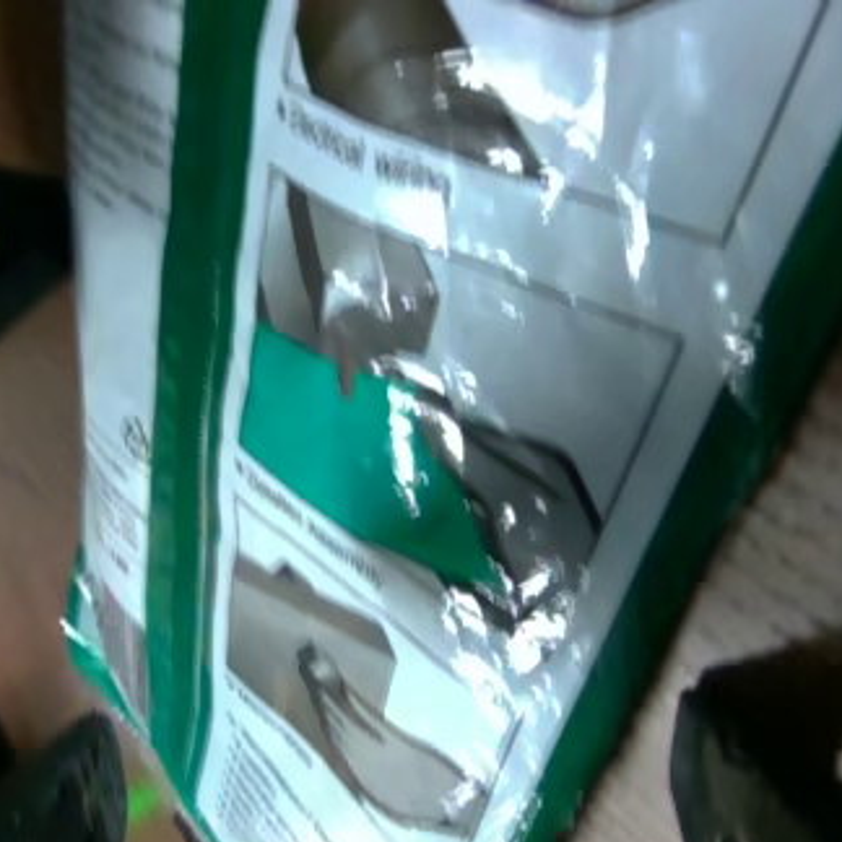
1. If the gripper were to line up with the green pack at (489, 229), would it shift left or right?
right
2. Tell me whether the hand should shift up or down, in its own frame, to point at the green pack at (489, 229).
up
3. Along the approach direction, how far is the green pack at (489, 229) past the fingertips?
0.010 meters
